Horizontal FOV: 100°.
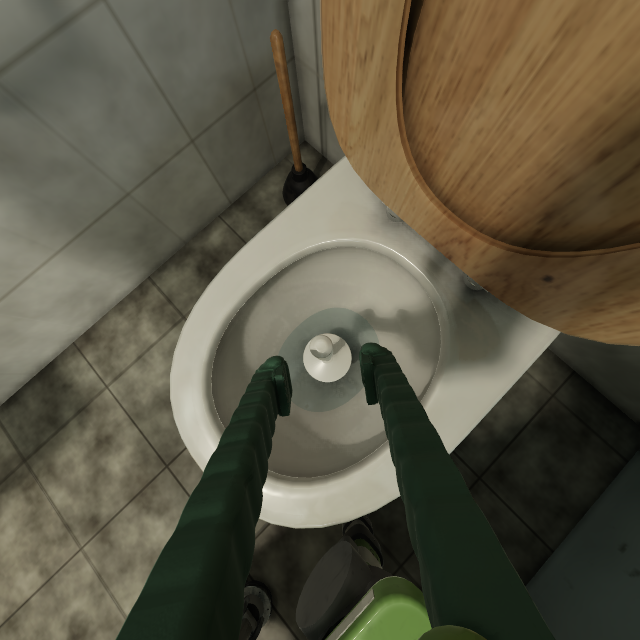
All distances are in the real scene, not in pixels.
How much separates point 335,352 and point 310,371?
6.0 cm

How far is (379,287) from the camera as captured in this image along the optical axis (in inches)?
19.11

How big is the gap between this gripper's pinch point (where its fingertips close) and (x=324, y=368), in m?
0.27

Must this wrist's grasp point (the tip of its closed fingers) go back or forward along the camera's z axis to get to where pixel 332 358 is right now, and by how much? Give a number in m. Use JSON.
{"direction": "forward", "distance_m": 0.270}

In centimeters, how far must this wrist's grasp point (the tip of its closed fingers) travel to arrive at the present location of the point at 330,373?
27.5

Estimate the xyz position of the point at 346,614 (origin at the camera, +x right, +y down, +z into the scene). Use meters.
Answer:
(0.026, 0.292, 0.263)

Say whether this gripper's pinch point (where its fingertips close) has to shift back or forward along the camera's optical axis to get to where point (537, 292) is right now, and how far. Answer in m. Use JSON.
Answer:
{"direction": "forward", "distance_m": 0.039}

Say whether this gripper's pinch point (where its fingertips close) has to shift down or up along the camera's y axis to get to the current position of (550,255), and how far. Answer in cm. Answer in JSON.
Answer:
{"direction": "up", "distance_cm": 10.4}

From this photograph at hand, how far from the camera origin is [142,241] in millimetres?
741

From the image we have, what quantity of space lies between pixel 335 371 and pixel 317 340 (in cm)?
25.0

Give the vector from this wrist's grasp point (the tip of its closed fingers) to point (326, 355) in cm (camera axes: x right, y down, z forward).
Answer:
(0.2, -1.1, 3.4)

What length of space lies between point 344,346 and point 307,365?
79 millimetres

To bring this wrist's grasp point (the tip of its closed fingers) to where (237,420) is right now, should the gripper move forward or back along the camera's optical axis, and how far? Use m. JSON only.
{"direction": "back", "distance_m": 0.090}

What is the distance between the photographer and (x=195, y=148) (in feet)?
2.16

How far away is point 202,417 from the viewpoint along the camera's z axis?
1.188 ft

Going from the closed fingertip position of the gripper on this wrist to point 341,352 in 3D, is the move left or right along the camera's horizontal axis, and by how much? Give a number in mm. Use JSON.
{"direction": "right", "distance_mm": 36}

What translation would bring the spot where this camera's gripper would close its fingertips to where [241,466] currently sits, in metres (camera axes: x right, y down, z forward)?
(-0.035, 0.010, -0.127)

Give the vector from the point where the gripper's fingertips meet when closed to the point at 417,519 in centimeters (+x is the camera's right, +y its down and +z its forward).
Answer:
(2.2, 0.7, -15.8)

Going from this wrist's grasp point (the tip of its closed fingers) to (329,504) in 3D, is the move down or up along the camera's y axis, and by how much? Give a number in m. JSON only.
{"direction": "down", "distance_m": 0.186}

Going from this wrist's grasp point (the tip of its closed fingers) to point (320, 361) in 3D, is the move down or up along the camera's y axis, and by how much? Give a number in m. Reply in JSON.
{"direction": "down", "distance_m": 0.032}
